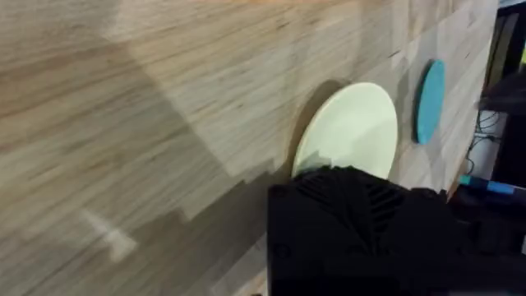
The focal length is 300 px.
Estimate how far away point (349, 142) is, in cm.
20.4
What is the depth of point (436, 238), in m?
0.136
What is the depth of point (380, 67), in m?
0.268
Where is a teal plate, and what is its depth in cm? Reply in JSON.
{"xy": [431, 94], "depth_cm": 40.0}
